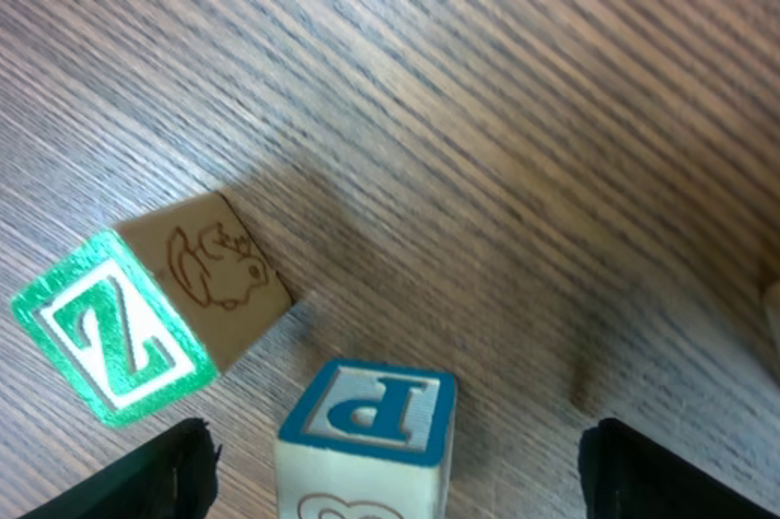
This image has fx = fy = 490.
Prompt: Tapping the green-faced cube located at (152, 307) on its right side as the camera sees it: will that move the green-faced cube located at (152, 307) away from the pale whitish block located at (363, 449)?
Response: Yes.

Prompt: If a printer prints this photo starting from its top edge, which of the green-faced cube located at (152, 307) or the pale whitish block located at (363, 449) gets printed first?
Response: The green-faced cube.

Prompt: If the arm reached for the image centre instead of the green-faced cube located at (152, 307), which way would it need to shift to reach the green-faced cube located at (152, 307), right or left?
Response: Left.

